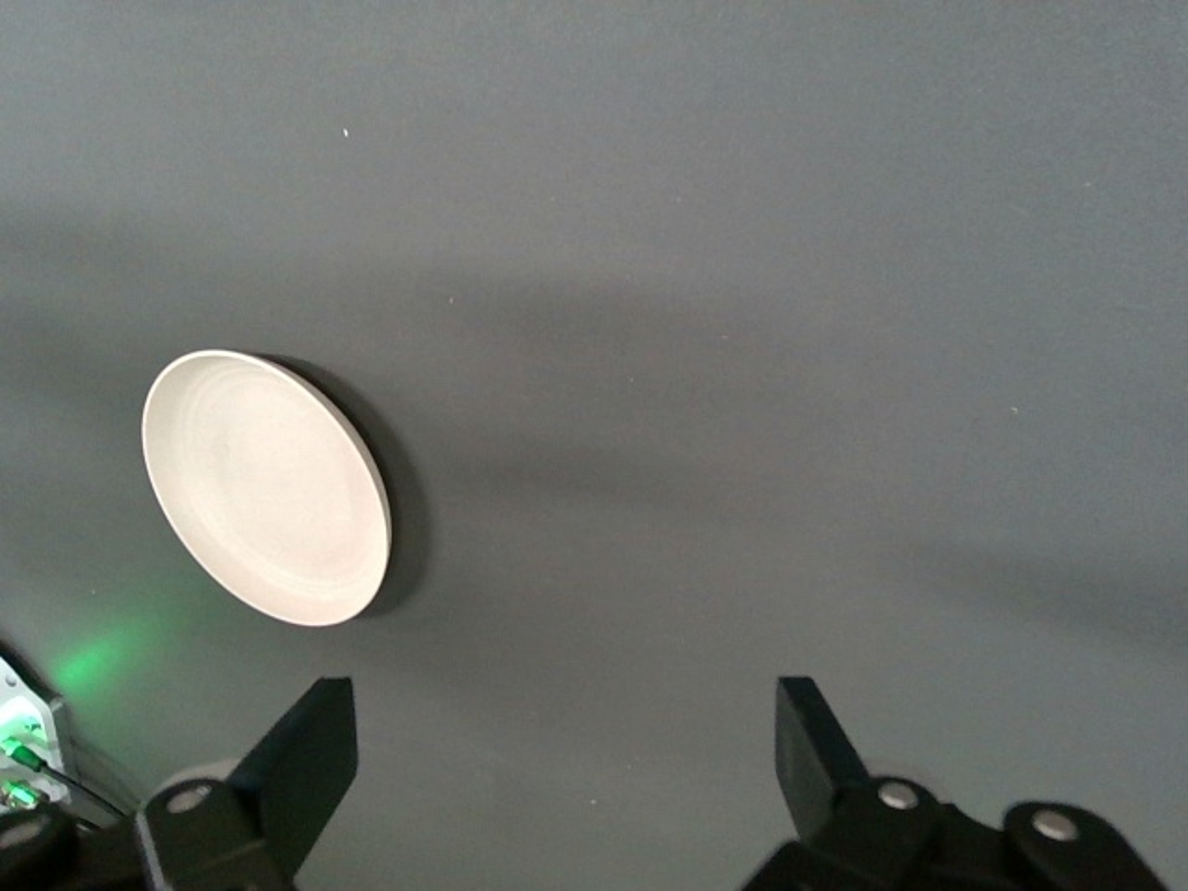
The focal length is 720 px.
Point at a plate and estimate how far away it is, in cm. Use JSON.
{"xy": [266, 477], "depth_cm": 47.9}
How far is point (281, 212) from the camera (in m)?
0.402
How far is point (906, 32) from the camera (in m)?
0.272
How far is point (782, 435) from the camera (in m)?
0.351
